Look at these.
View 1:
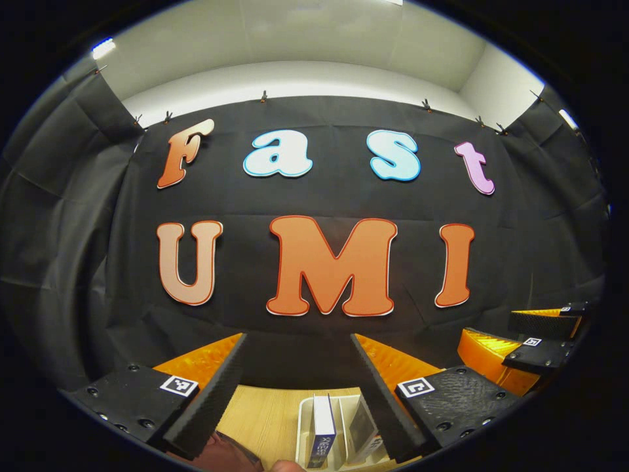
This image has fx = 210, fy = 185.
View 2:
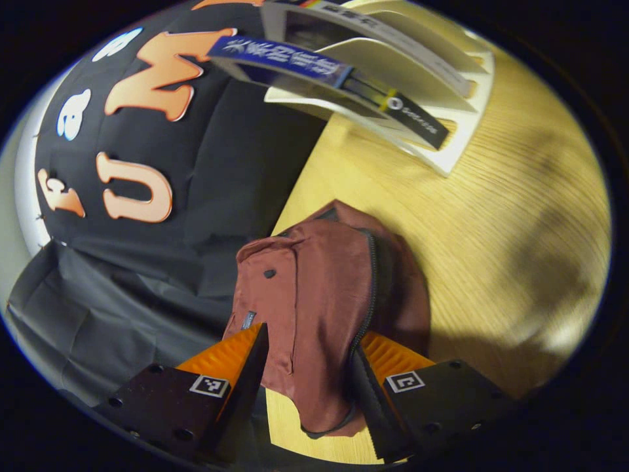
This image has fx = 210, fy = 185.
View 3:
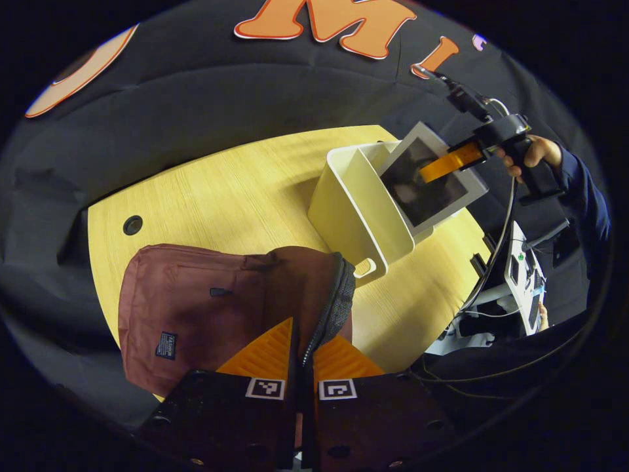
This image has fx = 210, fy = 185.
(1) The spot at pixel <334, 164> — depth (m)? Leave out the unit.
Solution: 0.387
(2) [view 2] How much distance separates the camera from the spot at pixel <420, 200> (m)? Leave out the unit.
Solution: 0.196
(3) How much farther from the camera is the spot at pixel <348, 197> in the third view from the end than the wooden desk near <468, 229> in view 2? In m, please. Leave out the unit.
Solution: 0.480
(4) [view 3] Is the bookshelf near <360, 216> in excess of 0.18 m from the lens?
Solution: Yes
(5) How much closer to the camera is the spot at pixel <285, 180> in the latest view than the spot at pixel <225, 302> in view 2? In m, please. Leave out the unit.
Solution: 0.222
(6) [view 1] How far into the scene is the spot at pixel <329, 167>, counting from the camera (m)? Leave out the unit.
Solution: 0.631
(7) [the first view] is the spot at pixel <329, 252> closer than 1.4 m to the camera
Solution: Yes
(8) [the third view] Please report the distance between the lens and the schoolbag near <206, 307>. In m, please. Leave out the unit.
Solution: 0.291
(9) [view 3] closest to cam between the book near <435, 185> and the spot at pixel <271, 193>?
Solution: book near <435, 185>
